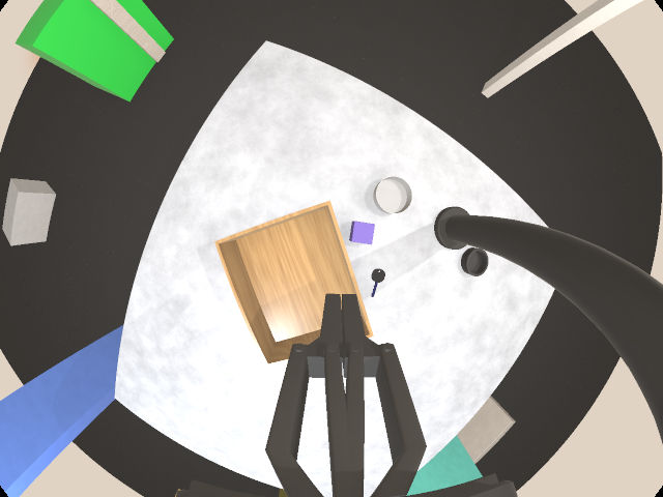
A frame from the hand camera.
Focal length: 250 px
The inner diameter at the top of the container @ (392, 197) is 0.070 m.
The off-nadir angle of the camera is 6 degrees.
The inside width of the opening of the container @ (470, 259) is 0.052 m.
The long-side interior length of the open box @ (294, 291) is 0.227 m.
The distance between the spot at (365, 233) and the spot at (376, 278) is 0.101 m.
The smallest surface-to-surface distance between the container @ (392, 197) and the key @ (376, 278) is 0.110 m.
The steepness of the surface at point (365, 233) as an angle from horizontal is 0 degrees.
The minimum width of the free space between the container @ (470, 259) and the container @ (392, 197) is 0.171 m.
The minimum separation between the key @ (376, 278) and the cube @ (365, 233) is 0.054 m.
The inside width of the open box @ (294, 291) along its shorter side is 0.189 m.
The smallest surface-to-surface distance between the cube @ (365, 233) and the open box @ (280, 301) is 0.017 m.
